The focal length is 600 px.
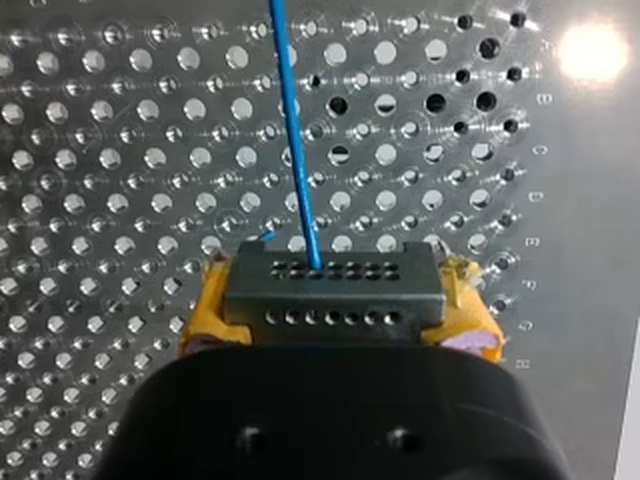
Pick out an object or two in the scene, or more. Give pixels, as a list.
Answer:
- connector (331, 287)

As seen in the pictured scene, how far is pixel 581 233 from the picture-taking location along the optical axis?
0.917 feet

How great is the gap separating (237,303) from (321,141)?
16.5cm

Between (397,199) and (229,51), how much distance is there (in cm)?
9.9

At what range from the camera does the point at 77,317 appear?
0.299m

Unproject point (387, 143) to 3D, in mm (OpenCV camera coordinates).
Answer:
(31, -44, 274)

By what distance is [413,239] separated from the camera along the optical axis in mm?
289

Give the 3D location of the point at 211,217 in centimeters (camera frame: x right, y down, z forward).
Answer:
(-5.0, -1.1, 27.9)

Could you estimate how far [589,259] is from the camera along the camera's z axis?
283mm

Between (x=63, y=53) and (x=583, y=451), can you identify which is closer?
(x=63, y=53)

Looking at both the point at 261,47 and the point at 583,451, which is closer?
the point at 261,47

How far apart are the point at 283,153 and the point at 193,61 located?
0.053 meters

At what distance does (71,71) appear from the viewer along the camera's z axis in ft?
0.859

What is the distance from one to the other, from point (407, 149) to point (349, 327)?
172 millimetres

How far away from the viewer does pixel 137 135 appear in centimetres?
26.9

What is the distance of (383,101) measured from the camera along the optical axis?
267 millimetres

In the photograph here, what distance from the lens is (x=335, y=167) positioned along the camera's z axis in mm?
276
